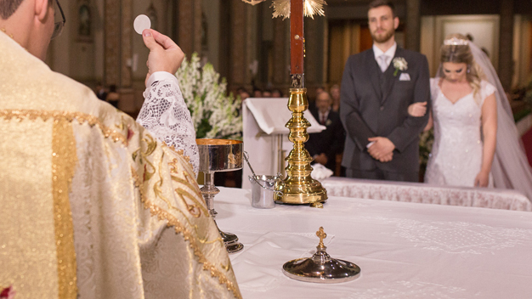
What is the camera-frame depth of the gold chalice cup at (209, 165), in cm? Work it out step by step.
Opposite edges: (229, 139), (229, 252)
True size across the line of sight ≈ 35.1 cm
Size in pixels = 252 − 139 = 113 px
Focal length ≈ 600 px
Distance = focal length × true size ÷ size in pixels = 600 × 35.1 ÷ 113 = 186.4 cm
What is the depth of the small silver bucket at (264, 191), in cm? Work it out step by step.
Opposite edges: (262, 174), (262, 208)
True size across the line of sight ≈ 12.3 cm
Size in pixels = 208 − 174 = 34 px
Distance = focal length × true size ÷ size in pixels = 600 × 12.3 ÷ 34 = 217.1 cm
